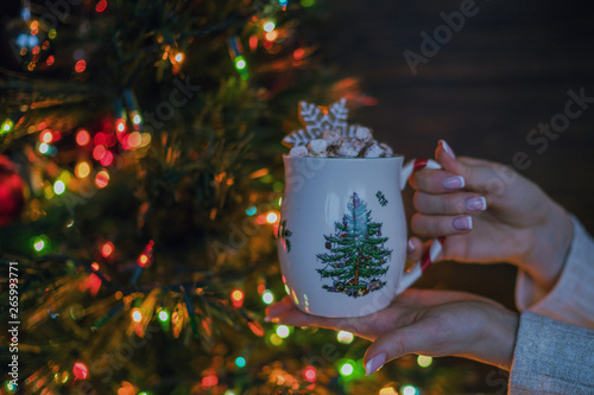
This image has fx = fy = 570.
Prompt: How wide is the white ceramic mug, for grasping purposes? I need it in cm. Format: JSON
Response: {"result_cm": 10.4}

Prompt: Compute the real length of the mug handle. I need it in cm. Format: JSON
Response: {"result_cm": 8.9}

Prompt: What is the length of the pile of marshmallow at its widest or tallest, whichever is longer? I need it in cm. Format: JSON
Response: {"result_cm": 6.5}

